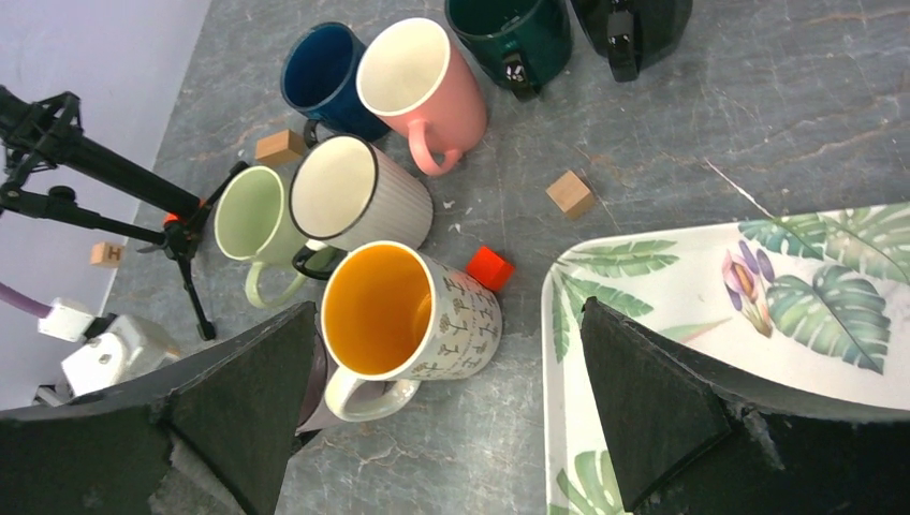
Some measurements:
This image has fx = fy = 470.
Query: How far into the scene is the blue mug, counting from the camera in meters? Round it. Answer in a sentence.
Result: The camera is separated from the blue mug by 0.45 m.
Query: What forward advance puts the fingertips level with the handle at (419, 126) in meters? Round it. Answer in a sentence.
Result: The along-axis distance from the fingertips to the handle at (419, 126) works out to 0.21 m.
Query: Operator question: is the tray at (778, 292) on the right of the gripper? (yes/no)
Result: yes
